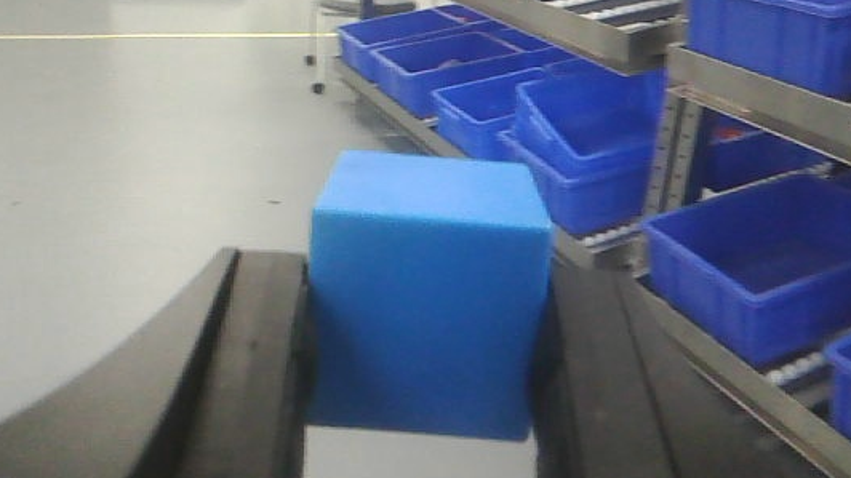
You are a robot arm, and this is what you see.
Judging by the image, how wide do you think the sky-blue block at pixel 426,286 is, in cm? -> 3.1 centimetres
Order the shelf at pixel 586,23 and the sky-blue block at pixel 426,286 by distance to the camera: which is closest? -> the sky-blue block
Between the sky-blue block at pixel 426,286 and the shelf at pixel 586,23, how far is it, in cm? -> 173.9 centimetres
